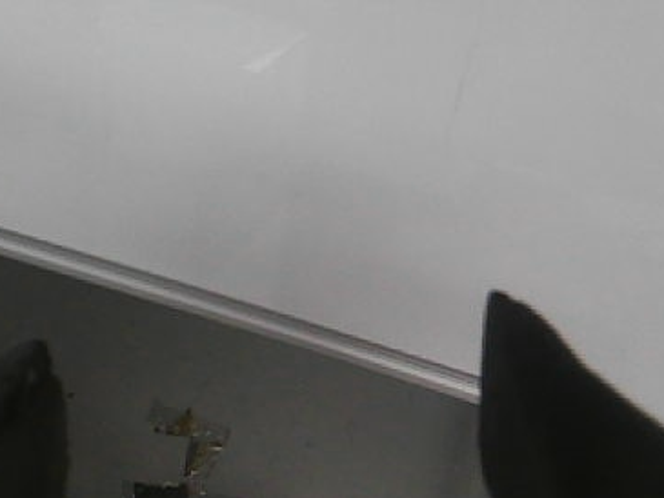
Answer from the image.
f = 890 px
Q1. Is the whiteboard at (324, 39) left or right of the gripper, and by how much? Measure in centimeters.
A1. Around 1.9 centimetres right.

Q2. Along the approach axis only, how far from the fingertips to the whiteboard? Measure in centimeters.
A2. Something like 21.9 centimetres.

